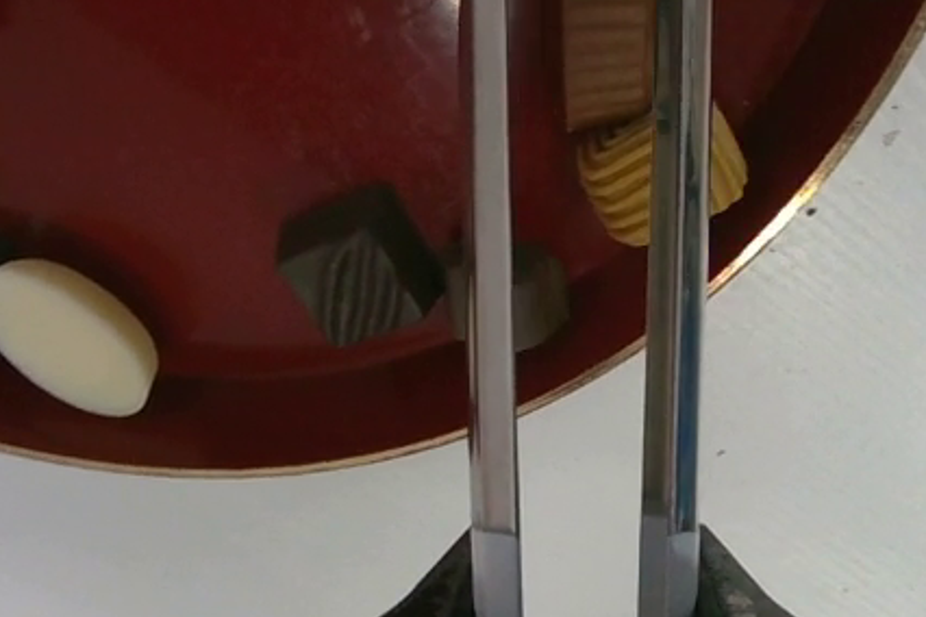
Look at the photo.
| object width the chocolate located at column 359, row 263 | 2.7 cm. |
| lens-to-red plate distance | 17.7 cm. |
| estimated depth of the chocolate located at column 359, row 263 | 18.5 cm. |
